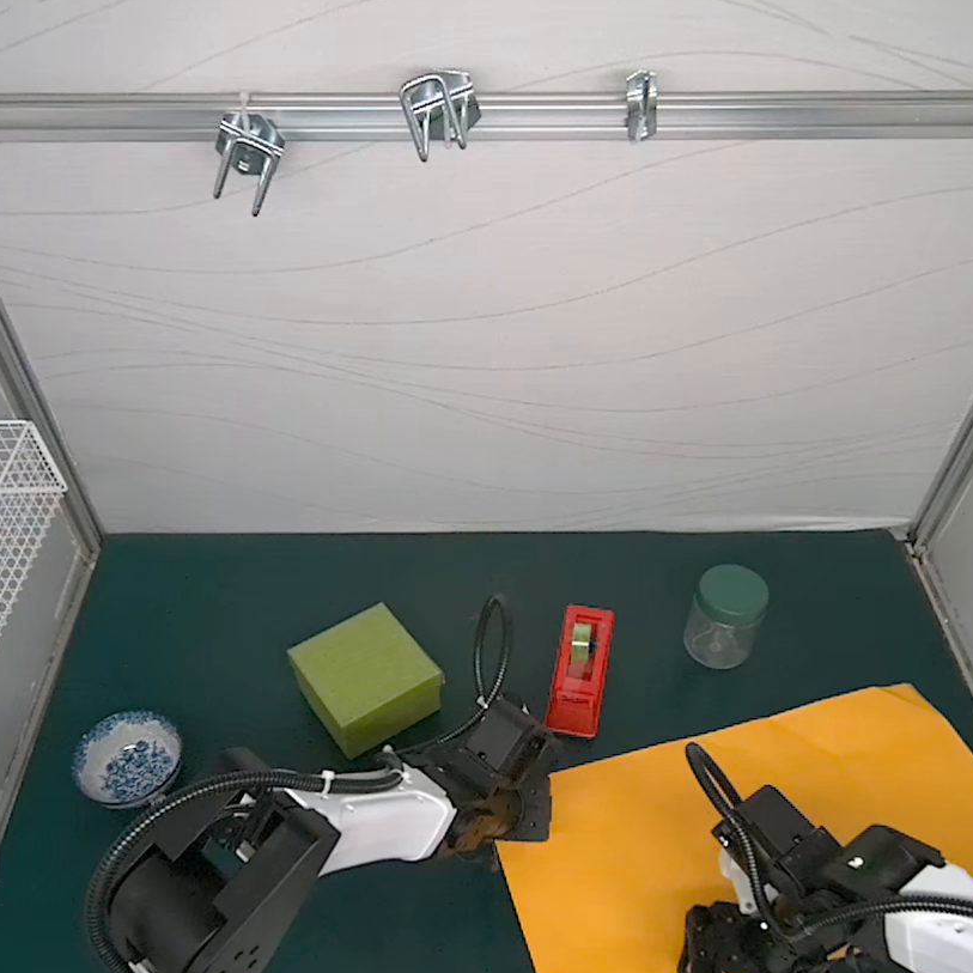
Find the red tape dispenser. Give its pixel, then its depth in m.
(577, 704), 0.993 m
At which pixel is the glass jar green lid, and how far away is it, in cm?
(725, 607), 103.5 cm
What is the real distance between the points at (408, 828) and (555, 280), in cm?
64.7
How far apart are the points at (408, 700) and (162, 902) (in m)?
0.511
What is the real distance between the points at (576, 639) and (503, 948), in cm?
35.6
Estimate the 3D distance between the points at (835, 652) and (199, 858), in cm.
86.4
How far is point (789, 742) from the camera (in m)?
1.027
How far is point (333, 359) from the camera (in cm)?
105.4
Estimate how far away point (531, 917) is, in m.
0.895
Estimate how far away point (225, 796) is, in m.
0.523
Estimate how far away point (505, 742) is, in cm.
75.9
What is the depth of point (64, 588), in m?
1.221
